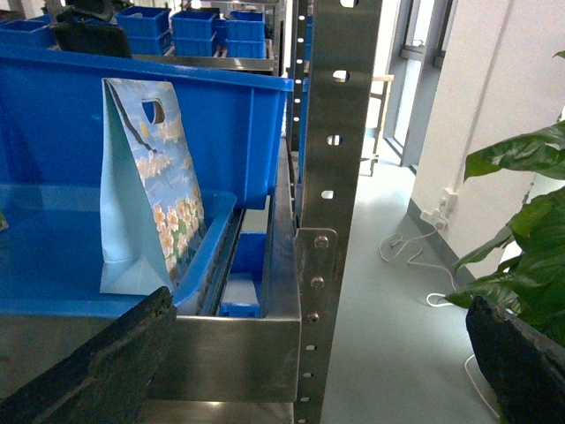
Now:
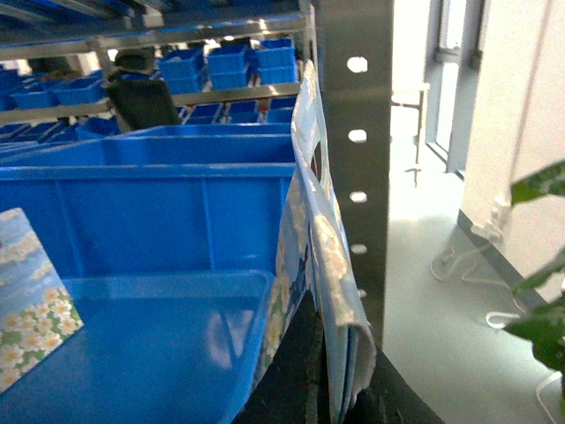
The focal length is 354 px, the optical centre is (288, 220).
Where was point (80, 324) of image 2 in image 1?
[4, 225]
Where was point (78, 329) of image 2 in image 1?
[2, 229]
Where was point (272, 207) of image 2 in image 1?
[235, 121]
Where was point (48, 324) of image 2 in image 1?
out of view
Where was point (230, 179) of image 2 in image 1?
[193, 84]
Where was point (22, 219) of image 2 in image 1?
out of view
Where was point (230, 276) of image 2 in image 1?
hidden
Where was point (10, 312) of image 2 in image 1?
out of view
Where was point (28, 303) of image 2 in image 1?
out of view
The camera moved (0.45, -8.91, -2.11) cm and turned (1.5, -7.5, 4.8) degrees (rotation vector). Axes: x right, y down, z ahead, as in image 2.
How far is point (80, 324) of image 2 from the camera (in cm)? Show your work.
Match in image 1: (4, 225)
Lens distortion: small
With the camera's turn undone = (4, 225) rotated by (-1.5, 7.5, -4.8) degrees = (75, 253)
Disparity in y = 253 - 324 = -71 px
Pixels from centre = 253 - 220 = 33 px
Depth = (focal length × move down - pixels from centre × move ahead) / disparity = (354 × (-8.91) - 33 × (-2.11)) / (-71) = (-3154.14 - (-69.63)) / (-71) = -3084.51 / (-71) = 43.4 cm
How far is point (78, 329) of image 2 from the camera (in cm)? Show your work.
Match in image 1: (2, 229)
Lens distortion: small
With the camera's turn undone = (2, 229) rotated by (-1.5, 7.5, -4.8) degrees = (73, 257)
Disparity in y = 257 - 329 = -72 px
Pixels from centre = 257 - 220 = 37 px
Depth = (focal length × move down - pixels from centre × move ahead) / disparity = (354 × (-8.91) - 37 × (-2.11)) / (-72) = (-3154.14 - (-78.07)) / (-72) = -3076.07 / (-72) = 42.7 cm
